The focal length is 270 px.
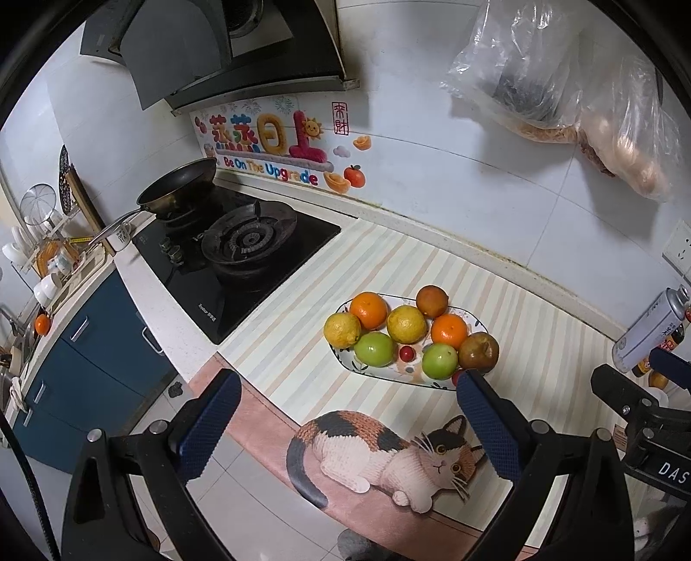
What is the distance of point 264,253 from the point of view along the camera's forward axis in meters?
0.54

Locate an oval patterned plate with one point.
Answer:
[345, 309]

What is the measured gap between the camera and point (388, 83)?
0.38m

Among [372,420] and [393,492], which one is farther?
[372,420]

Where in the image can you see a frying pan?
[179,188]

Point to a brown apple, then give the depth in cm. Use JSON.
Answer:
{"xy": [478, 352], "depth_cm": 34.4}

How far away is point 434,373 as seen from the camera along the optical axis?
0.36 meters

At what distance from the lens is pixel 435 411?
366 millimetres

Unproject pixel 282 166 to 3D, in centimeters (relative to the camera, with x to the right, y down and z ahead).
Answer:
(-19.5, -38.4, 71.9)

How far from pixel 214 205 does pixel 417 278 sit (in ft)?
2.34

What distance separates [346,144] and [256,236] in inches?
12.38

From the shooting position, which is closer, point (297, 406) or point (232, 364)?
point (297, 406)

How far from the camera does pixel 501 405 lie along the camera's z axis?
0.264 feet

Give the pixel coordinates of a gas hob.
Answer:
(242, 255)

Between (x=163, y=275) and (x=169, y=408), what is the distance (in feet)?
3.14

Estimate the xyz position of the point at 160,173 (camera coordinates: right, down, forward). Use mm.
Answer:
(-780, -501, 816)

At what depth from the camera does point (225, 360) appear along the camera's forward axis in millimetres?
442

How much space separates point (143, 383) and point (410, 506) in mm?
1371

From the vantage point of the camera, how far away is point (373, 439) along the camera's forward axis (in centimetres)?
34.9

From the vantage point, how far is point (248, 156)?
0.78 meters

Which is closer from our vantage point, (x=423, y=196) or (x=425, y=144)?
(x=425, y=144)
